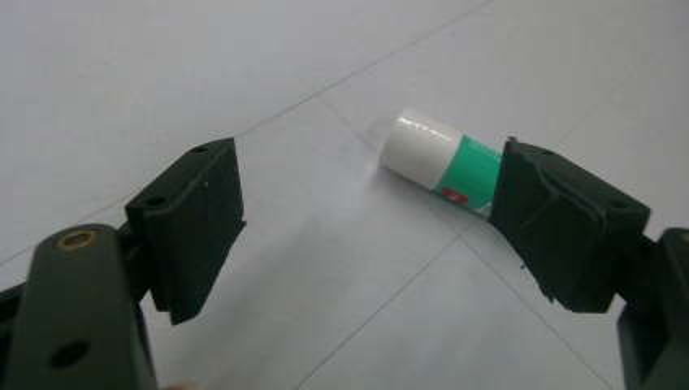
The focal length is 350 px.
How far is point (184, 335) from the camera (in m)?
0.11
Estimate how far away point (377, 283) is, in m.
0.13
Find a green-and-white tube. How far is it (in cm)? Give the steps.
Position in the image: (429, 153)
Endpoints: (432, 189), (459, 134)
Size in the image = sqrt((459 - 432)^2 + (189 - 134)^2) = 61 px
Real size: about 2.3 cm
Depth = focal length * real size / size in the image = 350 * 2.3 / 61 = 13.2 cm
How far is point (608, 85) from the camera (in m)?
0.20
